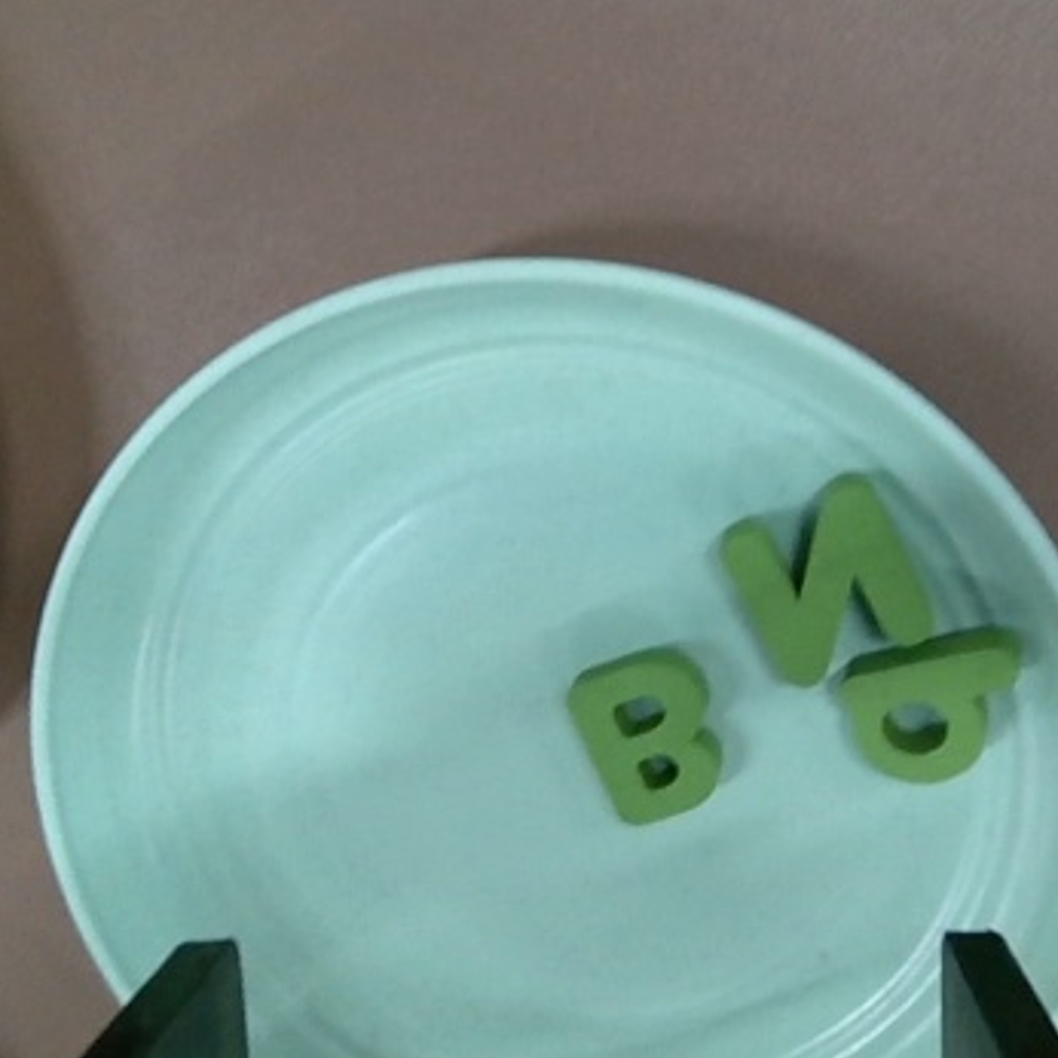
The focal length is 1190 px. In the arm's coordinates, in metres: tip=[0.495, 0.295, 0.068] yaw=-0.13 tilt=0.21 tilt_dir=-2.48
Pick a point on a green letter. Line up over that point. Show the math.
Green letter: at (643, 701)
Spot straight below the gripper: (658, 757)
Error right in the picture ≈ -0.003 m
Error up in the picture ≈ 0.009 m
Picture right, in the arm's axes = (cos(yaw), sin(yaw)) = (cos(-0.13), sin(-0.13)) = (0.992, -0.130)
Picture up, in the arm's axes = (-sin(yaw), cos(yaw)) = (0.130, 0.992)
Move = error right × picture right + error up × picture up = -0.003 × (0.992, -0.130) + 0.009 × (0.130, 0.992) = (-0.002, 0.009) m
Target = tip + move = (0.495, 0.295) + (-0.002, 0.009) = (0.493, 0.304) m
Distance to move = √((-0.002)² + 0.009²) = 0.009 m
Already lined up (within 0.02 m)? 0.009 < 0.02, so yes
